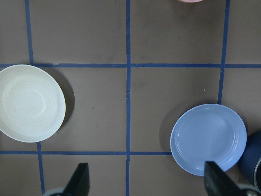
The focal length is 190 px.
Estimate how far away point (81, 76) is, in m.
0.488
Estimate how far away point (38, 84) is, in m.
0.485
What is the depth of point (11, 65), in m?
0.484
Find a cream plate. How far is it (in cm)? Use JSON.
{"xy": [30, 103], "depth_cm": 49.7}
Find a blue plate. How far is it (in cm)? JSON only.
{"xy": [208, 139], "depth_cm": 51.2}
